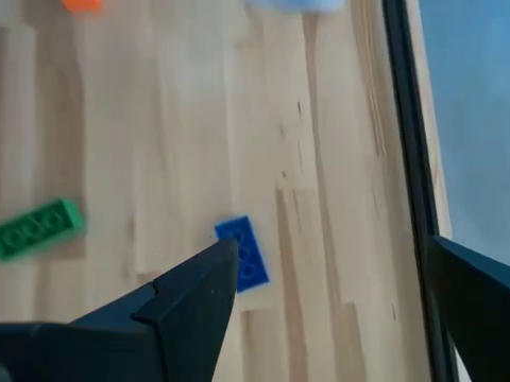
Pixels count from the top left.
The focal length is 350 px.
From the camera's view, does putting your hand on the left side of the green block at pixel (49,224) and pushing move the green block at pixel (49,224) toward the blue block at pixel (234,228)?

yes

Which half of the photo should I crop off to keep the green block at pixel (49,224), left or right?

right

